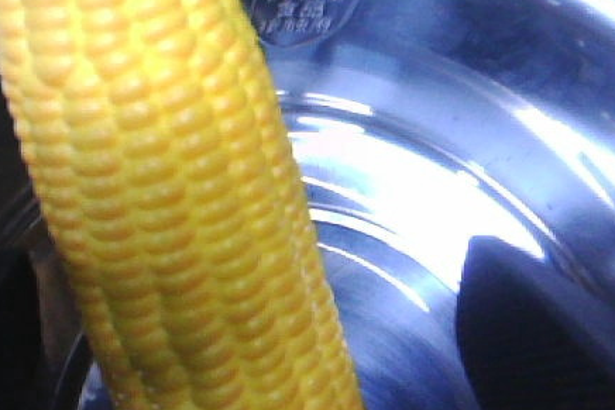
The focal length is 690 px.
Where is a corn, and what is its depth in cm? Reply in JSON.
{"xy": [138, 89], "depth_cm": 10.4}
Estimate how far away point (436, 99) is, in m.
0.195
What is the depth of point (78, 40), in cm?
10.1
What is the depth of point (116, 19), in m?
0.102
